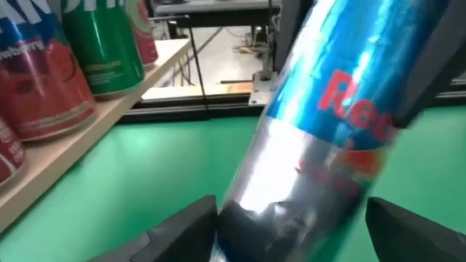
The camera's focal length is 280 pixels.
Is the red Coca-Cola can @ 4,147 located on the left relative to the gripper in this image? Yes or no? yes
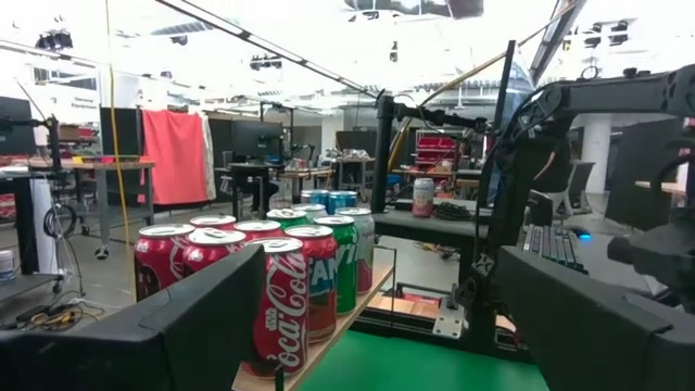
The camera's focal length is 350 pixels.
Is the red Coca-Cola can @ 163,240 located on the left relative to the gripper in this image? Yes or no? yes
